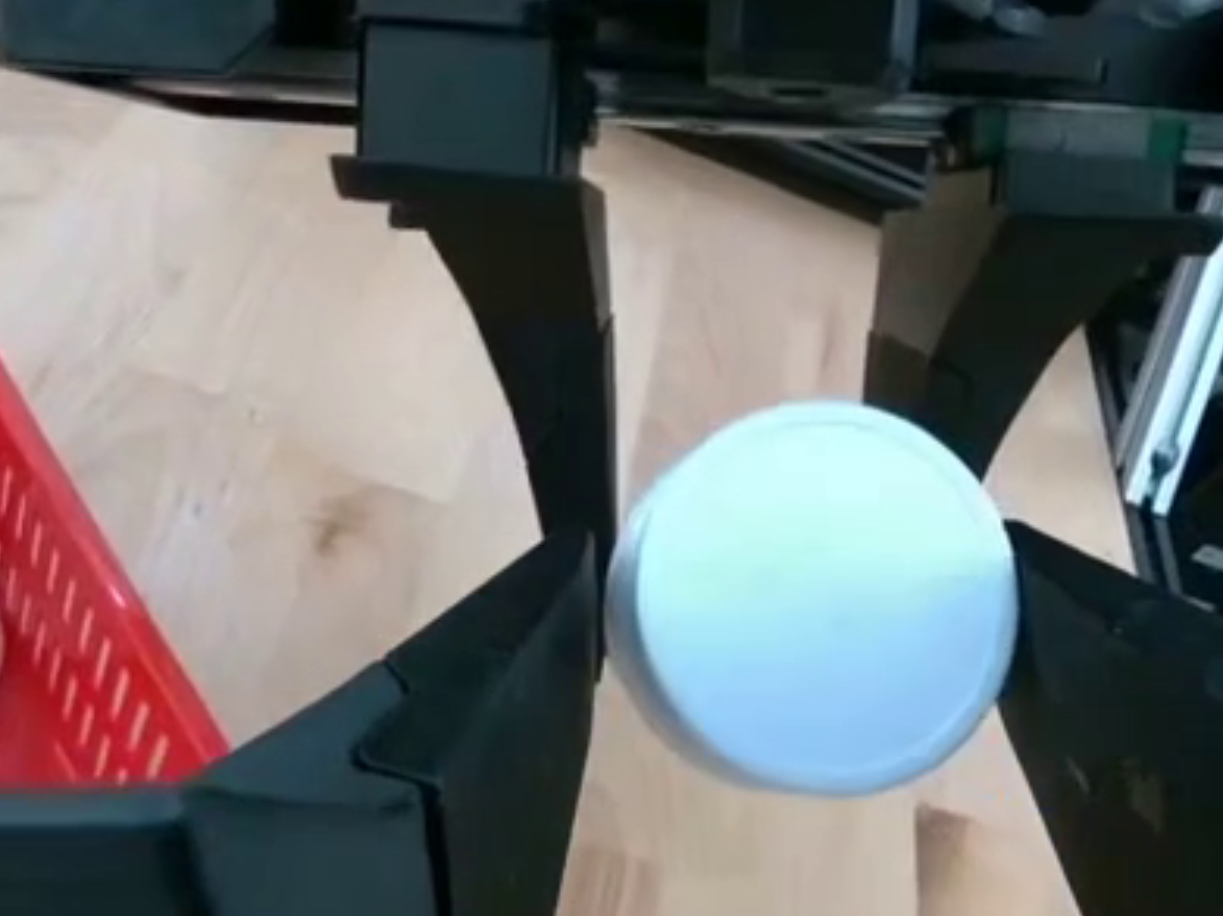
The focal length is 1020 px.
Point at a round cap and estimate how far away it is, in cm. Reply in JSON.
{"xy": [814, 586], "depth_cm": 9.6}
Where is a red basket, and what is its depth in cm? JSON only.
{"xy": [92, 717], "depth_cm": 19.4}
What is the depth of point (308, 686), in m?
0.233
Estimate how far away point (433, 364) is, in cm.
30.6
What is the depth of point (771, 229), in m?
0.411
